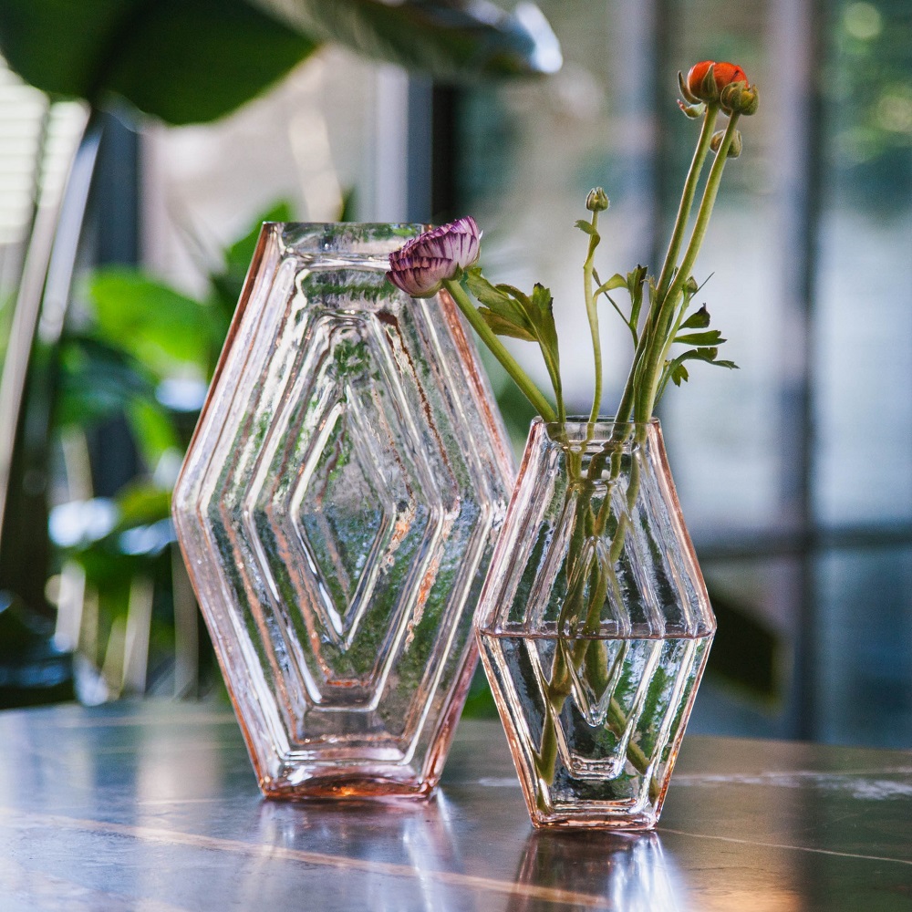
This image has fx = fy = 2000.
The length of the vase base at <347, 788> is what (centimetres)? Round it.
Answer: 8 centimetres
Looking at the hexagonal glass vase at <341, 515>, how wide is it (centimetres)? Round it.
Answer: 15 centimetres
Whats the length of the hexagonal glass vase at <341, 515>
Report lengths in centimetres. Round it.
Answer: 26 centimetres
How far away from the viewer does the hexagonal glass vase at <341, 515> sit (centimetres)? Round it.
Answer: 92 centimetres
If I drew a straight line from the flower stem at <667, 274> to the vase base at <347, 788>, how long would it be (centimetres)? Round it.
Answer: 28 centimetres
